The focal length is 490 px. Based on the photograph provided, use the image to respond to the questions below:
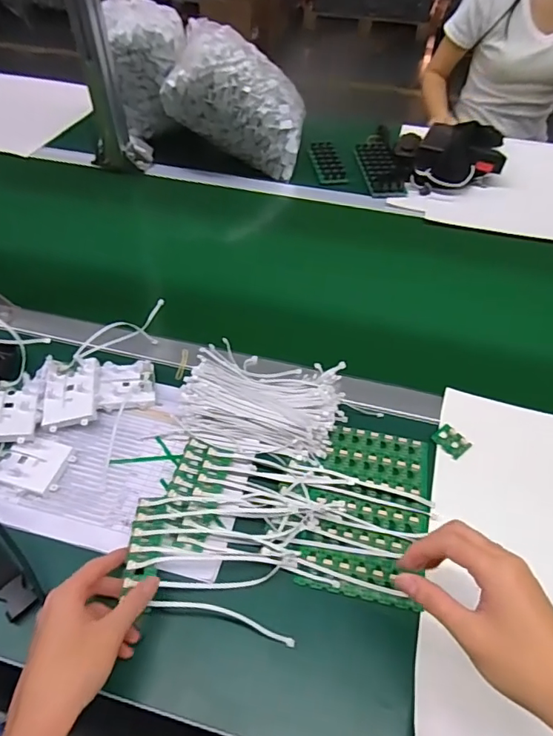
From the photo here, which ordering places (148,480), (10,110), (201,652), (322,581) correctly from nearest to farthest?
1. (201,652)
2. (322,581)
3. (148,480)
4. (10,110)

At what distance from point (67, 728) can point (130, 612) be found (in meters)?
0.087

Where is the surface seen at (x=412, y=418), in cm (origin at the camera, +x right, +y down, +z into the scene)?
(16.1, 6.0, 58.1)

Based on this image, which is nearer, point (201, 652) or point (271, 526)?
point (201, 652)

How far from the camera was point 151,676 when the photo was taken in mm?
400

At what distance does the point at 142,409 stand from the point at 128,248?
651 millimetres

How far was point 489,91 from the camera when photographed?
119.3 centimetres

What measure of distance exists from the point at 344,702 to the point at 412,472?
229 mm

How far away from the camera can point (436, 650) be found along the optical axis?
431 mm

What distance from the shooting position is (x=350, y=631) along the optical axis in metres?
0.435

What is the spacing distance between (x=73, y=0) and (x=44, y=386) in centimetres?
57.6

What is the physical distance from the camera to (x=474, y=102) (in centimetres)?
123.9

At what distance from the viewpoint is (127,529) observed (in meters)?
0.488

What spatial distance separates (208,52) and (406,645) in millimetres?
902

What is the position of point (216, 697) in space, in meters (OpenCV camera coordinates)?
(-0.049, 0.266, 0.394)

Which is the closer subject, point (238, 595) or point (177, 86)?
point (238, 595)

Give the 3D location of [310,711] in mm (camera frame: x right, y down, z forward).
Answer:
(28, 277, 393)

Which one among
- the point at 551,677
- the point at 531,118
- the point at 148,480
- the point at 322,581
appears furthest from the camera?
the point at 531,118

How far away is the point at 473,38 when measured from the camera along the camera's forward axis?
1.115 meters

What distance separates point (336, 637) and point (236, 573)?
0.107m

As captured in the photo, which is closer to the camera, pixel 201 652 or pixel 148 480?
pixel 201 652

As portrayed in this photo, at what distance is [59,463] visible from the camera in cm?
53.0

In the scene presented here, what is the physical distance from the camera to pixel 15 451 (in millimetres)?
532
